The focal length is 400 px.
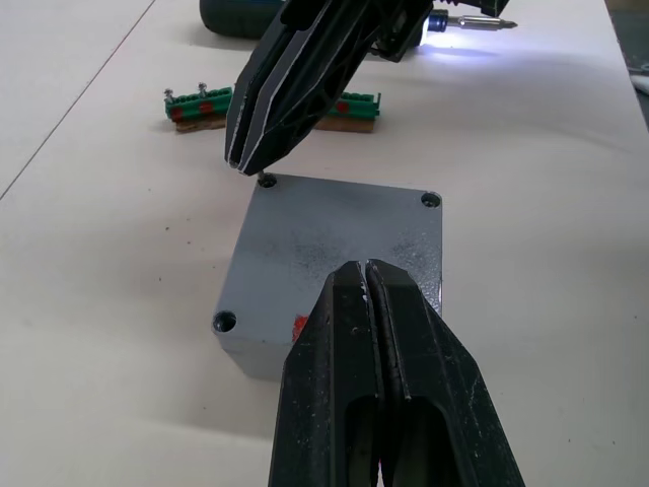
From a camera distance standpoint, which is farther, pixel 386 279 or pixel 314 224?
pixel 314 224

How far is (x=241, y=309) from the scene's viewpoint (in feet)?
0.443

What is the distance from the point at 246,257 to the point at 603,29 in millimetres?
370

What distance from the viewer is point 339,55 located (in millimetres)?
134

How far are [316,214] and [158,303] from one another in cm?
9.6

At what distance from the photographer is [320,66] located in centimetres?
13.4

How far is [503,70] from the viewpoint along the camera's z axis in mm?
298

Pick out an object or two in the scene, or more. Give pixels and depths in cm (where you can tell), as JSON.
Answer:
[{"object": "tiny screw", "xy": [266, 182], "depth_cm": 16.4}, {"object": "lid", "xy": [336, 266]}, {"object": "electric screwdriver", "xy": [445, 19], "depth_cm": 31.9}]

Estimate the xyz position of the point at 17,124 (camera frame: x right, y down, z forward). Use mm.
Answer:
(-212, -82, 272)

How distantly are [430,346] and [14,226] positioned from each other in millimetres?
251

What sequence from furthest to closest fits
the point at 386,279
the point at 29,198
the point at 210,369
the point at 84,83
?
the point at 84,83
the point at 29,198
the point at 210,369
the point at 386,279

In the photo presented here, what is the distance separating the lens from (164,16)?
34.3 centimetres

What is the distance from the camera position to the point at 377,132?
25.7cm

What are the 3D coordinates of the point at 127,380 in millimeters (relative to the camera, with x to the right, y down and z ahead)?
(-87, 60, 174)

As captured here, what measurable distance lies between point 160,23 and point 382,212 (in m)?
0.301

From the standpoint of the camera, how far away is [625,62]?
30.5cm

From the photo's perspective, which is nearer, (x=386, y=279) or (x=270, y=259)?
(x=386, y=279)

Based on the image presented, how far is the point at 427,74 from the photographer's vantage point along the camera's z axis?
0.962ft
